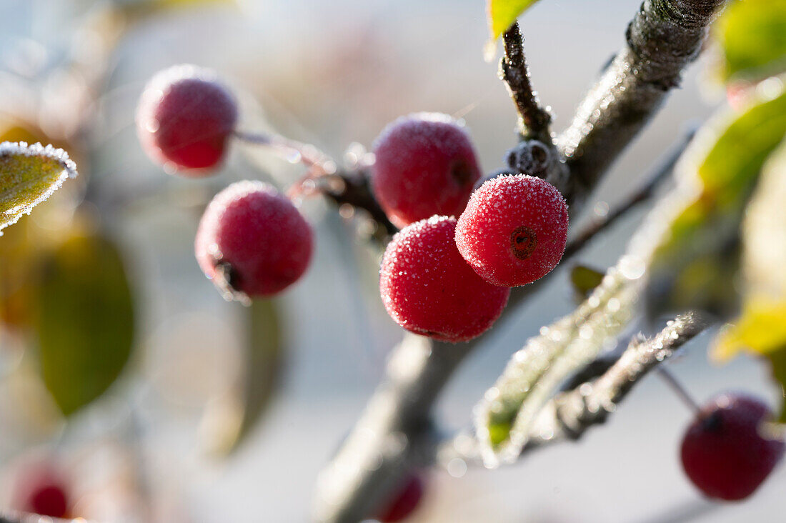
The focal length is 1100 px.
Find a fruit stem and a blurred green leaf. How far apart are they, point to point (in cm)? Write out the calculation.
Fruit stem: at (291, 150), depth ≈ 12.2 cm
Blurred green leaf: at (83, 320), depth ≈ 17.9 cm
Offset in the image plane ≈ 4.5 cm
Depth offset = 17.9 − 12.2 = 5.7 cm
Total distance = √(offset in the image plane² + depth offset²) = √(4.5² + 5.7²) = 7.3 cm
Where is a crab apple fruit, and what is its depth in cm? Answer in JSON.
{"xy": [436, 284], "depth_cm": 9.5}
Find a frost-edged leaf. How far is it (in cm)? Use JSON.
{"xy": [553, 364], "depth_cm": 10.9}
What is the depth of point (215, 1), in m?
0.220
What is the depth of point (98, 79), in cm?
21.6
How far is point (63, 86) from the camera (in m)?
0.218
